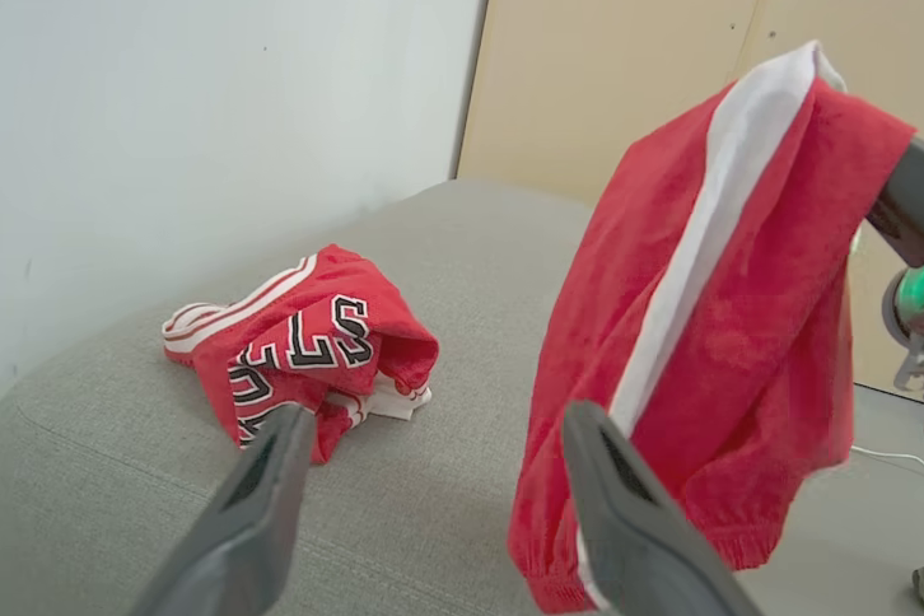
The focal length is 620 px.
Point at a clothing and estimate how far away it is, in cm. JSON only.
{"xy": [322, 344], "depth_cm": 36.3}
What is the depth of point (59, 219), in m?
0.588
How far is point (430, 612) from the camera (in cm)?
36.1
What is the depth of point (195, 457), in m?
0.419
